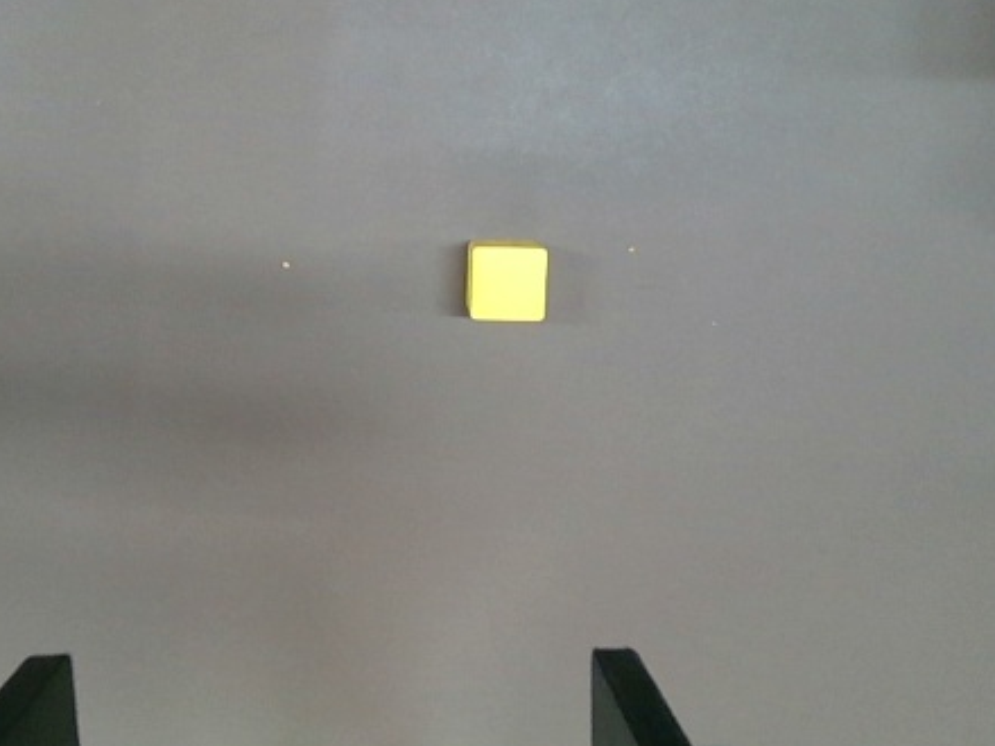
Ignore everything else; how wide is the small bright yellow cube at <505, 267>? 5.1 centimetres
Could you estimate how far the small bright yellow cube at <505, 267> is from the camera? 58.2 centimetres
